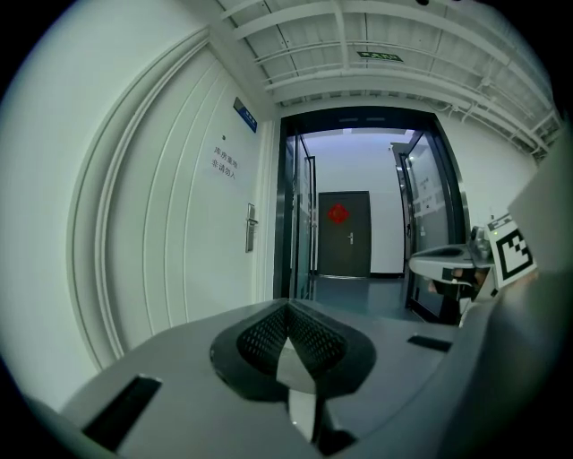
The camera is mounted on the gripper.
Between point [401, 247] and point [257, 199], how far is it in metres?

3.97 metres

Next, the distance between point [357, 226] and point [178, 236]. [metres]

3.80 metres

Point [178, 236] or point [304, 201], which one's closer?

Point [178, 236]

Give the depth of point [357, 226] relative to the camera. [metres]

3.42 metres

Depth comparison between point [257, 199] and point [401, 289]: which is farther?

Point [401, 289]

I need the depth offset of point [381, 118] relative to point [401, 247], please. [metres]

-1.88 metres

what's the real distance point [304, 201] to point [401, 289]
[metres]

2.66 metres

